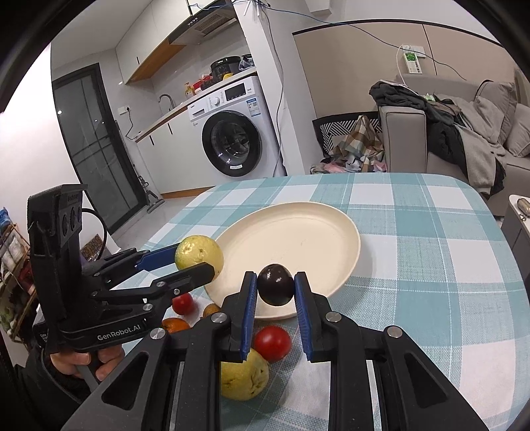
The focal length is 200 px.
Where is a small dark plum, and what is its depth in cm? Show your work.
Pixel: (275, 280)
Edges: (275, 263), (275, 305)
Size in the image = 305 - 263 = 42 px
Actual size ≈ 2.5 cm
Depth = focal length * actual size / size in the image = 200 * 2.5 / 42 = 11.9 cm
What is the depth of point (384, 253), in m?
0.22
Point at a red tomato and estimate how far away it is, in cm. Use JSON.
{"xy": [273, 343], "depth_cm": 14.4}
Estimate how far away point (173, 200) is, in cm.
212.9
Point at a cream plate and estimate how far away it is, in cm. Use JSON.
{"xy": [313, 238], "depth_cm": 26.8}
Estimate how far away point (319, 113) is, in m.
1.42
